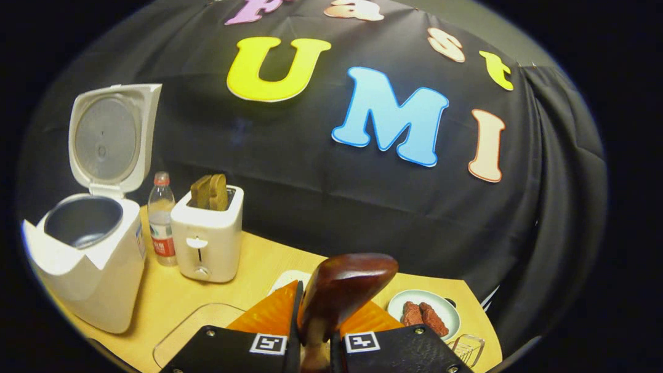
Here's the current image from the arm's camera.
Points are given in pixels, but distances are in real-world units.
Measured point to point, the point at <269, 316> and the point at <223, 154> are 58.4 cm apart.
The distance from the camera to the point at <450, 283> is 46.7 cm.
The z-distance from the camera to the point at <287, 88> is 50.6 cm.
